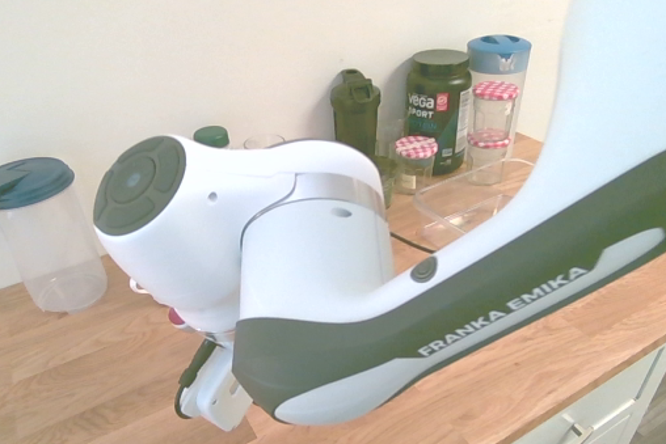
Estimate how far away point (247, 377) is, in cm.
27.4
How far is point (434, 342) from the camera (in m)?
0.24
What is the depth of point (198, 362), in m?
0.41
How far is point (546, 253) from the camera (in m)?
0.20
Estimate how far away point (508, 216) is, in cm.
21.1
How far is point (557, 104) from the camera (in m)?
0.21
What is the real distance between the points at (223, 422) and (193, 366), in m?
0.07
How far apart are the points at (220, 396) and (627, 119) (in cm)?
34.4
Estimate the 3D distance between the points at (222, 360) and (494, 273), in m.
0.27
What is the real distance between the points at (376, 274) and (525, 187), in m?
0.10
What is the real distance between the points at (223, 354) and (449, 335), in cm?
24.0
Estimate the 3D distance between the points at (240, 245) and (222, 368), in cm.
13.7
